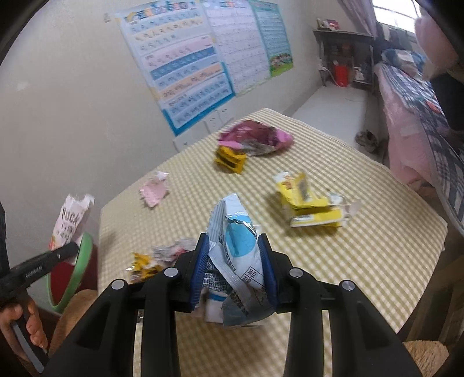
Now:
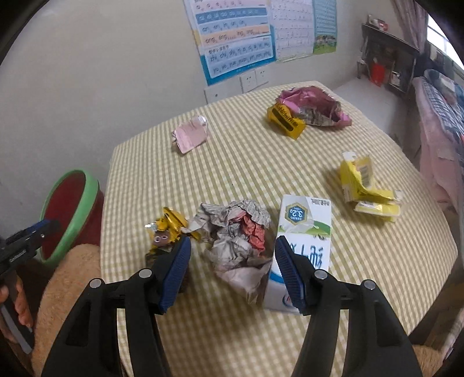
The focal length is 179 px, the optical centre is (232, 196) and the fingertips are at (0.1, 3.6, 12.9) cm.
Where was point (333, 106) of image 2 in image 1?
[269, 132]
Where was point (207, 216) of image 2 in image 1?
[158, 255]
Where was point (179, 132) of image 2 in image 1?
[146, 190]
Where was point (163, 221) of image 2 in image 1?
[138, 263]
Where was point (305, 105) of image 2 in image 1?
[246, 139]
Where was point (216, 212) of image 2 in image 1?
[162, 251]
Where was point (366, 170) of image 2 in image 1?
[303, 185]
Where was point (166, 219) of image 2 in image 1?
[137, 262]
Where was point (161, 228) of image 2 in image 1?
[138, 269]
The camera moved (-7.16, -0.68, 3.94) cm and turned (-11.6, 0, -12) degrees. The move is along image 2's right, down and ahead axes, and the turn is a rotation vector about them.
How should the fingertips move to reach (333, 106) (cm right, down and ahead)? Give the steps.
In image 1: (269, 132)
Lens distortion: too large to triangulate
Estimated depth ≈ 23.2 cm
Right of the camera ≈ 16.6 cm
Down from the camera ≈ -14.7 cm
Offset = (right, down, depth) − fingertips = (16.6, -14.7, 23.2) − (0.1, 3.6, 12.9) = (16.5, -18.3, 10.3) cm
Between the fingers? no
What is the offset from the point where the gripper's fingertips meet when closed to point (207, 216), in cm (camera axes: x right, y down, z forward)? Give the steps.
In image 1: (158, 255)
Lens distortion: too large to triangulate
Estimated depth ≈ 15.6 cm
Right of the camera = (x − centre x) × depth / focal length = (207 − 232) × 15.6 / 179 = -2.2 cm
Down from the camera = (y − centre y) × depth / focal length = (216 − 196) × 15.6 / 179 = 1.7 cm
Offset = (right, down, depth) − fingertips = (-2.2, 1.7, 15.6) − (0.1, 3.6, 12.9) = (-2.3, -1.9, 2.7) cm
Between the fingers? no
